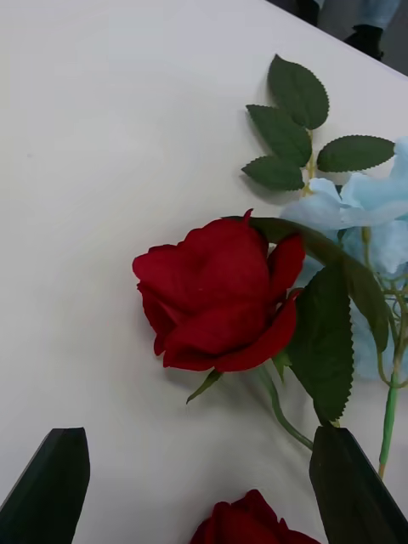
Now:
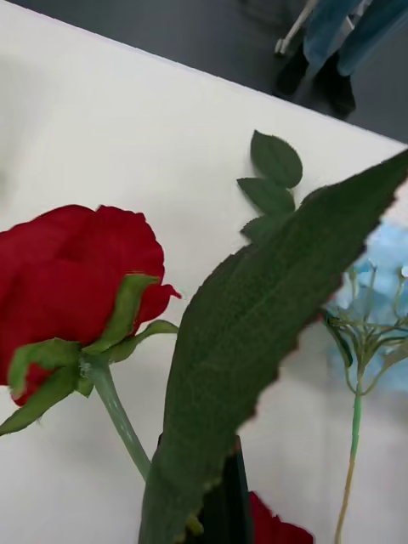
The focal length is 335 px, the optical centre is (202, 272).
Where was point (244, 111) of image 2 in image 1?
[266, 27]
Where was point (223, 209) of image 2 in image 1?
[225, 140]
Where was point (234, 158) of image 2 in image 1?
[246, 81]
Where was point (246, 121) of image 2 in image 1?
[266, 40]
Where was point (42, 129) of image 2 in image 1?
out of view
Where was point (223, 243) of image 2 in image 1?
[220, 181]
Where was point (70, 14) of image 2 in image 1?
out of view
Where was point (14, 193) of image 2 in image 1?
out of view
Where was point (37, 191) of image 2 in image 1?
out of view
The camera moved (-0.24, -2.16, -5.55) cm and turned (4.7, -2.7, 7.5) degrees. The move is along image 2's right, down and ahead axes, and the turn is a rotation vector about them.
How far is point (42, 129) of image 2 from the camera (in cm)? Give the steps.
Same point in image 1: out of view, so can't triangulate
Depth ≈ 28.5 cm
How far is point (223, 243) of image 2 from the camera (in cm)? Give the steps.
Same point in image 1: (220, 181)
Lens distortion: small
Without the rotation = (220, 181) rotated by (-4.7, 2.7, -7.5) degrees = (225, 207)
Parallax in y = 207 − 243 = -36 px
Pixels from centre = 207 − 272 = -65 px
Depth = (focal length × move down − pixels from centre × move ahead) ÷ parallax = (335 × (-2.16) − (-65) × (-5.55)) ÷ (-36) = (-723.6 − 360.75) ÷ (-36) = -1084.35 ÷ (-36) = 30.1 cm
